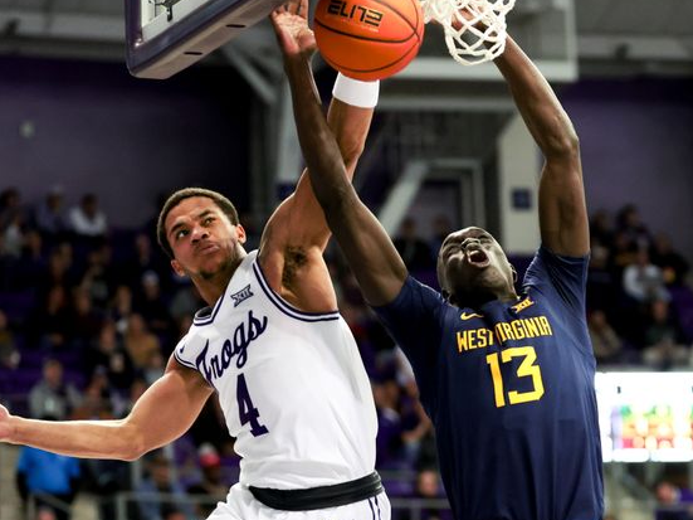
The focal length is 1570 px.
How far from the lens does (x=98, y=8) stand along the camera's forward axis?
22.0 meters

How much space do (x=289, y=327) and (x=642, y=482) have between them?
14.6m

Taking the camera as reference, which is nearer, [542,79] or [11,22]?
[542,79]

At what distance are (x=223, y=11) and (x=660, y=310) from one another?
1640 centimetres

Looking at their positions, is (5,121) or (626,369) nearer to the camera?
(626,369)

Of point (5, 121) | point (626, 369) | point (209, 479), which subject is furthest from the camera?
point (5, 121)

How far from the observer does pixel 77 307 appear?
1856cm

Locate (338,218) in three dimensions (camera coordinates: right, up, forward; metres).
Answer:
(-0.03, 0.14, 5.38)

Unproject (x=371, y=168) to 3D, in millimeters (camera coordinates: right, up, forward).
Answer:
(392, 1432, 24421)

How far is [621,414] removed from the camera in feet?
63.1

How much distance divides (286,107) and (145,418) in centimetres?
1625

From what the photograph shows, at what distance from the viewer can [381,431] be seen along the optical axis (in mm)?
17509

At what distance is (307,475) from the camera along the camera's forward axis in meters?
5.67

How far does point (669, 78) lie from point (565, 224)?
22.1 meters

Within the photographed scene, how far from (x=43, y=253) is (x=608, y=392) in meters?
7.61

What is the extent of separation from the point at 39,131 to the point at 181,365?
59.1 ft

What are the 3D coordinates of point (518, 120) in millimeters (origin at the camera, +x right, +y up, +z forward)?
(2704, 2191, 24609)

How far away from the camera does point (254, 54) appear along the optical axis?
2221 centimetres

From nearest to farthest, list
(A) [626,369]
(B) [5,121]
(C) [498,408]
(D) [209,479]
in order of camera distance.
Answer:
(C) [498,408], (D) [209,479], (A) [626,369], (B) [5,121]

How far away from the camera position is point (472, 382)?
526 cm

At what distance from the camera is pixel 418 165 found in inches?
921

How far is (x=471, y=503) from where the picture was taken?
520cm
